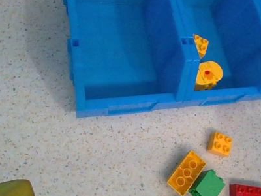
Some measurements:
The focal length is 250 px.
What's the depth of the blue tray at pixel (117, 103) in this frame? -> about 0.352 meters
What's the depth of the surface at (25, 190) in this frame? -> about 0.092 meters
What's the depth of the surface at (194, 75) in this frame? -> about 0.346 meters
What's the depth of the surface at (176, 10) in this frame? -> about 0.361 meters
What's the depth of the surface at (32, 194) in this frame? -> about 0.096 meters
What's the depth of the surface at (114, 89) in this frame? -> about 0.417 meters
